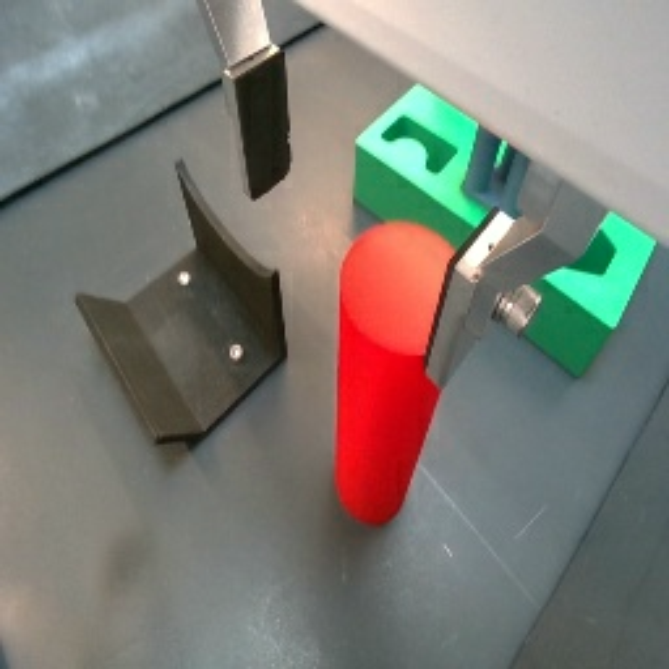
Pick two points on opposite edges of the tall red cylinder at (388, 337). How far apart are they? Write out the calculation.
Actual size ≈ 14.6 cm
Edges: (369, 520), (401, 224)
Size in pixels = √((401 - 369)² + (520 - 224)²) = 298 px
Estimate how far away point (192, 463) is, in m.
0.28
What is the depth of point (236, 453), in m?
0.29
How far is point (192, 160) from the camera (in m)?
0.43
